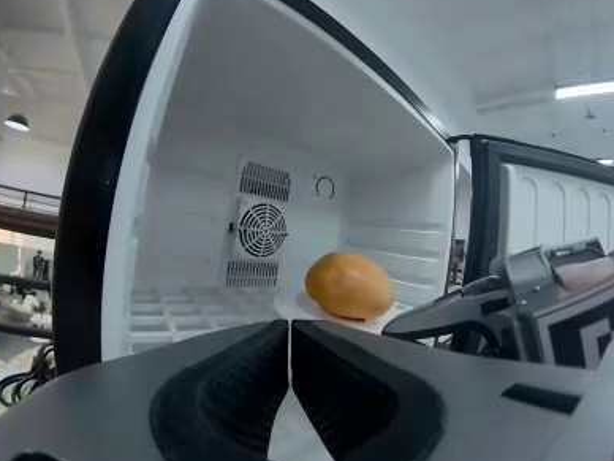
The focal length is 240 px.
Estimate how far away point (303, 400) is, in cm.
9.6
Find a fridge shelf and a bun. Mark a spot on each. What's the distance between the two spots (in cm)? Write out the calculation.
Fridge shelf: pixel (184, 311), depth ≈ 21.1 cm
Bun: pixel (348, 285), depth ≈ 23.4 cm
Gap across the image ≈ 16.4 cm
Depth gap = 23.4 - 21.1 = 2.3 cm
Total distance = √(gap across the image² + depth gap²) = √(16.4² + 2.3²) = 16.6 cm
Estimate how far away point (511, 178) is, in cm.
26.4
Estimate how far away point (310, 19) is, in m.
0.14
